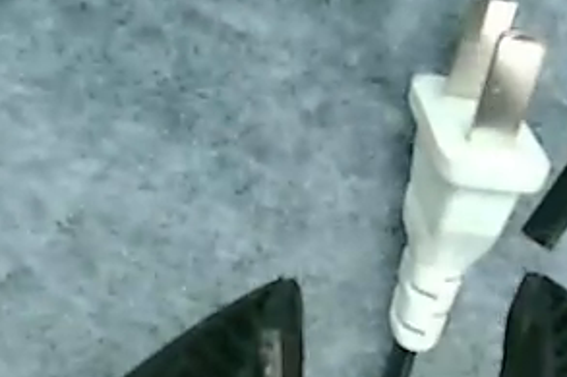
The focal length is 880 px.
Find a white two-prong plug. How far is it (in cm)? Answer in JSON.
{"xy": [477, 157], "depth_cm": 12.7}
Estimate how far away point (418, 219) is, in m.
0.139
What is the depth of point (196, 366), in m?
0.108
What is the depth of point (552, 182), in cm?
14.4
